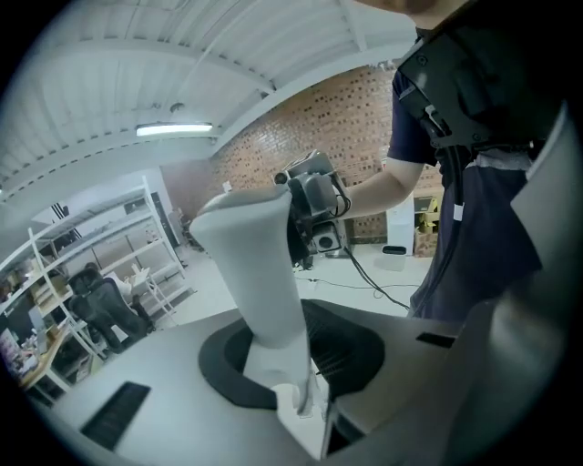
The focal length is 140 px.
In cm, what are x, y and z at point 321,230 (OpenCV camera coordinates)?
(4.4, 0.3, 17.4)

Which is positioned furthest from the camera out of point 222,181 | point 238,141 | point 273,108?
point 222,181

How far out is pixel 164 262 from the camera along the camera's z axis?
7.405 feet

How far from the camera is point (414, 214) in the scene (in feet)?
4.087

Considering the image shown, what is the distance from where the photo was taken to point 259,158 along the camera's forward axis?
94.05 inches

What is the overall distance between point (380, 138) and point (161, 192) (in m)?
7.506

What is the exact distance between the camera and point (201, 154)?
2.728 metres

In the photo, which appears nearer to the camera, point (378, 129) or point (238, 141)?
point (378, 129)

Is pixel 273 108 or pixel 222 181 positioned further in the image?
pixel 222 181

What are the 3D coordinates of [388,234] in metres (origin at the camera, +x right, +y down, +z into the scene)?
(1.219, 0.072, 1.433)

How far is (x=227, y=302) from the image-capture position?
5.220ft

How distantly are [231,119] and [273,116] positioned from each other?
1.084m

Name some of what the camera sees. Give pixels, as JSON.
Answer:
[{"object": "handle", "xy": [259, 282]}]

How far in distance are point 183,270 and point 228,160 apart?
2451mm

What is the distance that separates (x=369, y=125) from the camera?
1342 mm

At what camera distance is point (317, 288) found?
147.5 cm

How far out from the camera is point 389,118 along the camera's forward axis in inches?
46.36

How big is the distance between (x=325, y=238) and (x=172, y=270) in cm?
412.1
